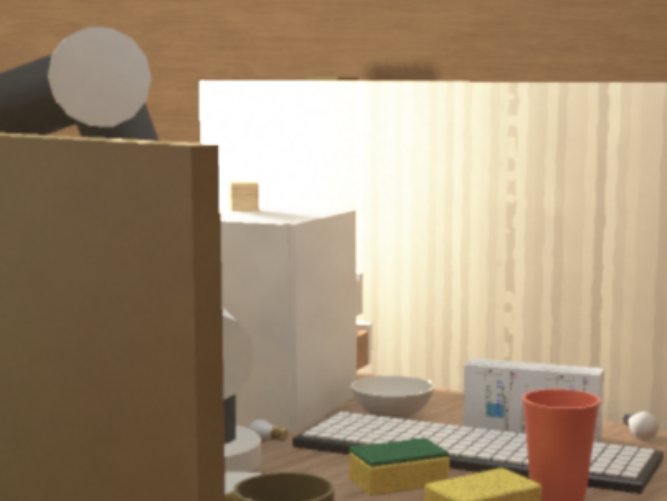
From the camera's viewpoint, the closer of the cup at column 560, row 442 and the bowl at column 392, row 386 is the cup.
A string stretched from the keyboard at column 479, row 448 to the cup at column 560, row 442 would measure 18 cm.
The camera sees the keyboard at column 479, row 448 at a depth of 141 cm.
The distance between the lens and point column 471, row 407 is 154 cm.
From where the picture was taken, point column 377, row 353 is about 192 cm away.
